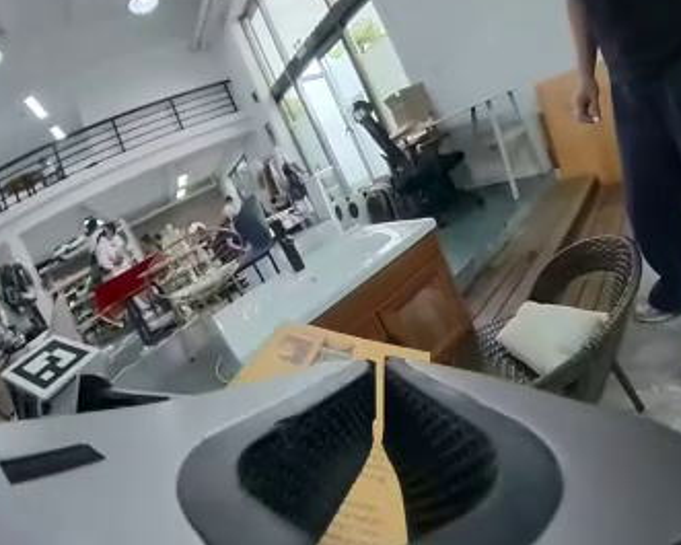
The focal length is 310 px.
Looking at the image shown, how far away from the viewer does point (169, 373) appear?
2.13 meters

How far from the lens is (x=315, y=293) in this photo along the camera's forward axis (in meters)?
0.78

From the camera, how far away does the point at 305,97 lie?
16.238 feet

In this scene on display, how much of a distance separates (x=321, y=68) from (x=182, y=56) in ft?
11.90

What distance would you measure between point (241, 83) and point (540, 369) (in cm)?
706.6

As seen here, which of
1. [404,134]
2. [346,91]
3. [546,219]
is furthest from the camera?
[346,91]

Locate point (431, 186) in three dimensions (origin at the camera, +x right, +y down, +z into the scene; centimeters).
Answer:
(80.7, -76.0, 261.1)

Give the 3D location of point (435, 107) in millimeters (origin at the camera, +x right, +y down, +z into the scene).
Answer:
(951, -1661, 2756)

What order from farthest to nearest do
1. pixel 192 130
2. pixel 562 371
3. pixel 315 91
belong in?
pixel 192 130
pixel 315 91
pixel 562 371

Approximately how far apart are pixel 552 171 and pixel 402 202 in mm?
1373

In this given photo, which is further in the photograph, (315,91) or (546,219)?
(315,91)

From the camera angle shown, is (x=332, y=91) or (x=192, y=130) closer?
(x=332, y=91)

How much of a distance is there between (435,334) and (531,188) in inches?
72.23

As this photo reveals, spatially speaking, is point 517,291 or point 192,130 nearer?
point 517,291

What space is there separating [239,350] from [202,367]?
1552 millimetres

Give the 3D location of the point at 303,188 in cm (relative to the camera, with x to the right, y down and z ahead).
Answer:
(-71.3, -155.0, 565.3)

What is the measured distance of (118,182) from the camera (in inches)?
207.67

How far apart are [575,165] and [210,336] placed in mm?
3223

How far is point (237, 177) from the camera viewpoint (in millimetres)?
6567

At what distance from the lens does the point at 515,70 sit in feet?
6.39

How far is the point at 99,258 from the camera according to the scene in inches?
117.85

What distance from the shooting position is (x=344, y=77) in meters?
4.02

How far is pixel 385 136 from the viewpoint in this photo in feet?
7.27
